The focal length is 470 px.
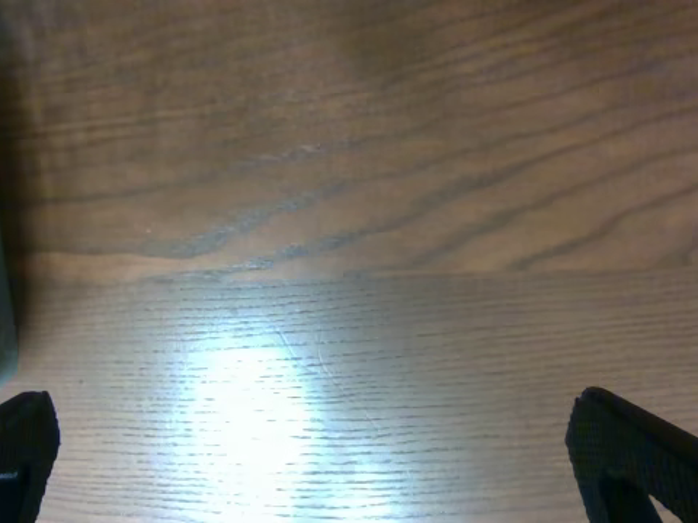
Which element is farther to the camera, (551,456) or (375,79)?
(551,456)

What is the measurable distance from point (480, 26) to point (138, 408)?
10.52 inches

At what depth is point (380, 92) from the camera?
221 mm

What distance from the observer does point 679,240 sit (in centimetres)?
22.3

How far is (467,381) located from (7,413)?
0.210 meters

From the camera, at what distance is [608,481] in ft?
0.268

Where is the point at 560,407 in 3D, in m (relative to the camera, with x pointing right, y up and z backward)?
(0.105, -0.073, -0.243)

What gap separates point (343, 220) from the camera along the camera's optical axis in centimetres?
23.4

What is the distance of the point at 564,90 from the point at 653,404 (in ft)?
0.512

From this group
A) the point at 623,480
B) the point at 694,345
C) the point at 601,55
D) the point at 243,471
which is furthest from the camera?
the point at 243,471

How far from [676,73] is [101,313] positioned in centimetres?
30.4

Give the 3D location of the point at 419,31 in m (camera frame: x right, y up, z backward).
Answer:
(0.032, 0.104, -0.215)

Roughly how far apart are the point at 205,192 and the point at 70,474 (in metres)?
0.198

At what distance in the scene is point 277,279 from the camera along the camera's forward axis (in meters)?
0.243

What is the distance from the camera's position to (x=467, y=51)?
0.215 m

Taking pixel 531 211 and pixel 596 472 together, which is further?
pixel 531 211

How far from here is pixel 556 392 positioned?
0.793ft

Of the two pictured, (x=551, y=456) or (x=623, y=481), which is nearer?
(x=623, y=481)

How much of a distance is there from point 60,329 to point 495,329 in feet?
0.785

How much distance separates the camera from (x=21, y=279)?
256mm

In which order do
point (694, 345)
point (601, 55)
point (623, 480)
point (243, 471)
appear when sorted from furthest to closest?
1. point (243, 471)
2. point (694, 345)
3. point (601, 55)
4. point (623, 480)

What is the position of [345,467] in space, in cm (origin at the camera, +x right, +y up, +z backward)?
(-0.2, -11.3, -26.0)

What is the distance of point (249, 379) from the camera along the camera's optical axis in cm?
25.5
